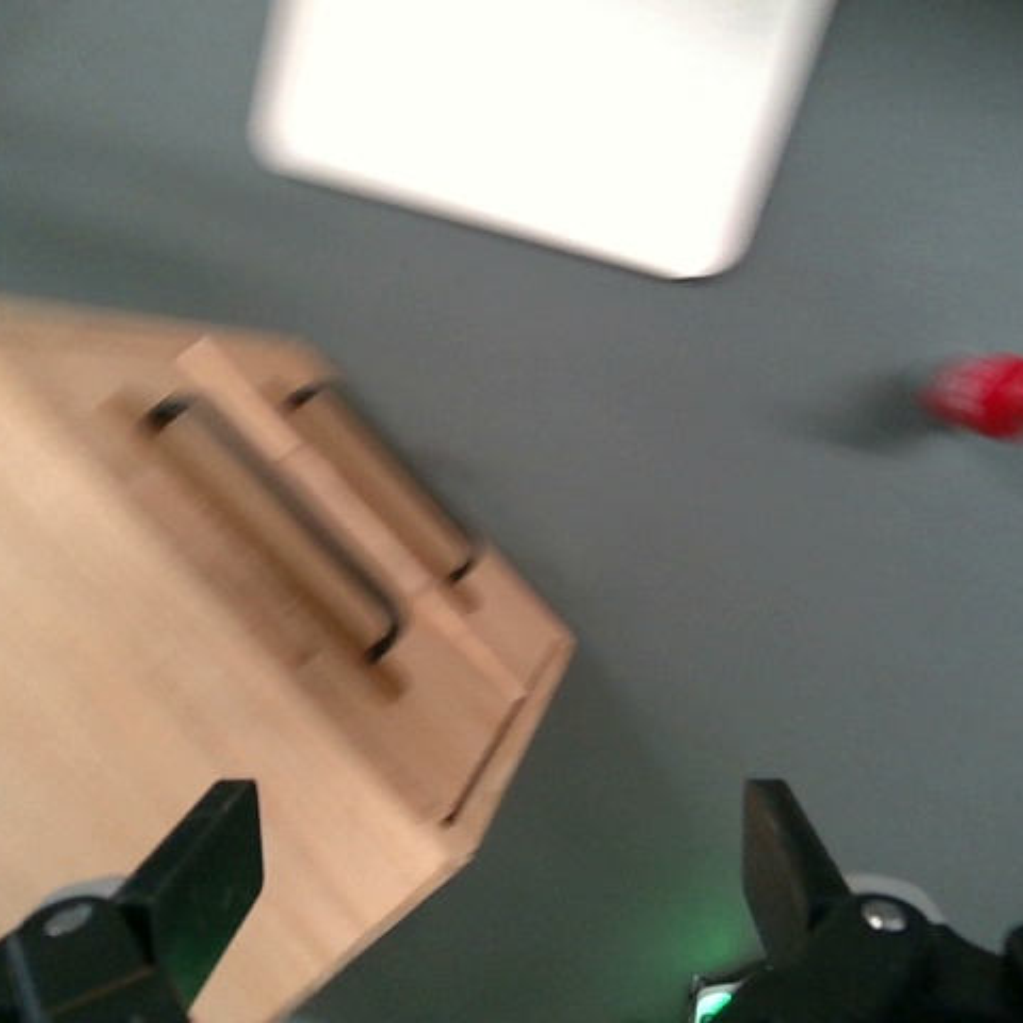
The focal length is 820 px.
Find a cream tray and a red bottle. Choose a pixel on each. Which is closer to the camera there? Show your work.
Cream tray: pixel (536, 107), depth ≈ 61.0 cm
Red bottle: pixel (1013, 401), depth ≈ 49.5 cm
Depths: 49.5 < 61.0
Closer to the camera: red bottle
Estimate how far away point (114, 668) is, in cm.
38.0
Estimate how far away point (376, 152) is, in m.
0.637
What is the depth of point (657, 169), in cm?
60.0
